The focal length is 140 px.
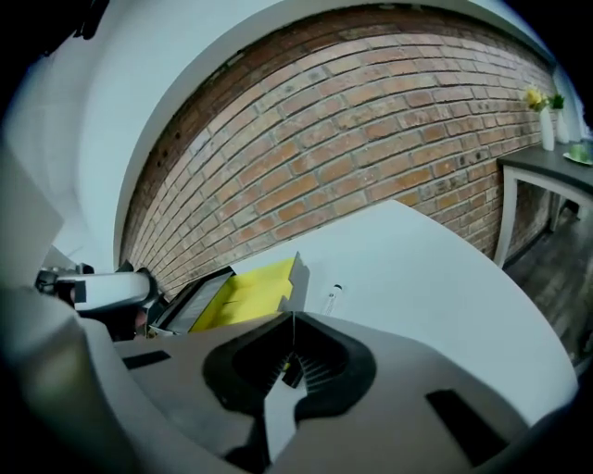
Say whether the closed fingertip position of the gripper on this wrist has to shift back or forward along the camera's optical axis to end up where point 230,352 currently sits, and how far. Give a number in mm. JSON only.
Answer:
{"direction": "back", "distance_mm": 56}

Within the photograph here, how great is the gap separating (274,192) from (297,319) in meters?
0.422

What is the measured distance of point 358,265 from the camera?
23.4 centimetres

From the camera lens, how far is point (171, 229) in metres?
0.613

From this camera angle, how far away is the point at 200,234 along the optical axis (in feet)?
1.932

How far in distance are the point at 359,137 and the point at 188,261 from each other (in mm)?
984

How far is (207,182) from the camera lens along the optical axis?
0.468 metres

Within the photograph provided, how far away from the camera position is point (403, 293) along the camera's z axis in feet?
0.482

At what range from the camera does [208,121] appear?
358 millimetres

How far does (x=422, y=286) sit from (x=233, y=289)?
40.8 cm

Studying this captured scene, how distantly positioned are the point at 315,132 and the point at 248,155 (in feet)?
0.730

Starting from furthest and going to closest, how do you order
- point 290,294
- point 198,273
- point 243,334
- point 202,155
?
point 198,273 > point 202,155 > point 290,294 > point 243,334

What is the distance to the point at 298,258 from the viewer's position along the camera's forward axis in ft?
0.847

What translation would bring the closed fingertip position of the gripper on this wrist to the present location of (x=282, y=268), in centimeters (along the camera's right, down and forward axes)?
(-2.5, 0.6, 18.8)

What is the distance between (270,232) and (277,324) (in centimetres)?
45.0

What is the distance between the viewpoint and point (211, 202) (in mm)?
503

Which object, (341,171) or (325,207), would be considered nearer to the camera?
(341,171)

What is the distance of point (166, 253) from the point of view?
71.7 centimetres

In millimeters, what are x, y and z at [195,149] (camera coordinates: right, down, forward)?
(-386, -352, 411)

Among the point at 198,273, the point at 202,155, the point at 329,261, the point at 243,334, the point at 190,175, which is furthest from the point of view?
the point at 198,273

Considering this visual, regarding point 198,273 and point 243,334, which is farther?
point 198,273

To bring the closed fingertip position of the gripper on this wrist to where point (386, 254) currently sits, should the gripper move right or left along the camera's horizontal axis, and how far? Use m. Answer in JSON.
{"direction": "right", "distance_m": 0.163}

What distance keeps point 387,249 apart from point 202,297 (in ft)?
1.360

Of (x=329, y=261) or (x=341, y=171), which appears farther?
(x=341, y=171)

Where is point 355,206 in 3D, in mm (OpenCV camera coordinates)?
(187, -111, 425)

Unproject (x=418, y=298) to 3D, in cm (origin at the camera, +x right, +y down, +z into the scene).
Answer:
(14.4, 6.8, 12.9)

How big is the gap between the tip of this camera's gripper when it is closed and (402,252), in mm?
210
